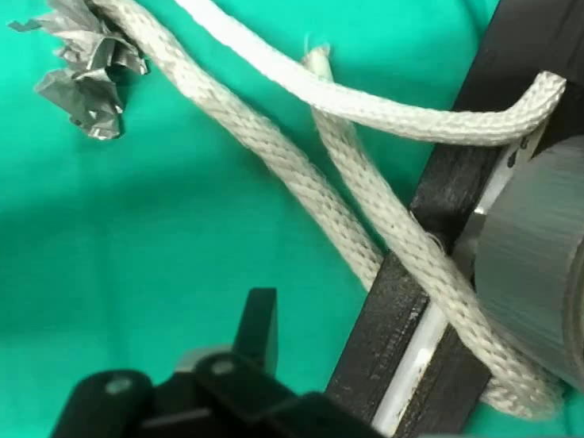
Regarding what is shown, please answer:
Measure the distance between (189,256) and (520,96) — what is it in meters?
0.201

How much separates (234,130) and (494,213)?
15.1 centimetres

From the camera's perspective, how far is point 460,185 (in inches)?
10.20

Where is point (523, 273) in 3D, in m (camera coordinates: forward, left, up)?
(0.201, -0.082, -0.019)

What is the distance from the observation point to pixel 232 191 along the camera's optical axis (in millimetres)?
330

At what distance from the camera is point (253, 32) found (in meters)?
0.317

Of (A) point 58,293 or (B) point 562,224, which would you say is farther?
(A) point 58,293

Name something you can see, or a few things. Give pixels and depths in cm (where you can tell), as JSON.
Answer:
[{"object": "whiter rope", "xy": [282, 71]}, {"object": "off-white braided rope", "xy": [443, 283]}, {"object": "long black bar", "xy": [561, 21], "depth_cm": 23.7}]

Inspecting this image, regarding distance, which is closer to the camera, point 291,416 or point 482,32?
point 291,416

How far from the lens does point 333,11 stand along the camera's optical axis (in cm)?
29.9

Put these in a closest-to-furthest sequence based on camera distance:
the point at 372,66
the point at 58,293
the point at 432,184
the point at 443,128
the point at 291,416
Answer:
the point at 291,416, the point at 443,128, the point at 432,184, the point at 372,66, the point at 58,293

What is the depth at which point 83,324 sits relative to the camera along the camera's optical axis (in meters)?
0.379

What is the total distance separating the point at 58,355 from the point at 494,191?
296 millimetres

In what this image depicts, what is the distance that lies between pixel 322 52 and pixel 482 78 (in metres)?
0.086

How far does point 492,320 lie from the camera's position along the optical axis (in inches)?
9.08

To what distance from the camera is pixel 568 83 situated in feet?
0.780

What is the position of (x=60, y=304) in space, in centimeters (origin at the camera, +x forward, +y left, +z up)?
(38.5, 14.9, -5.5)

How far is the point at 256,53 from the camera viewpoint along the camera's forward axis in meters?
0.290
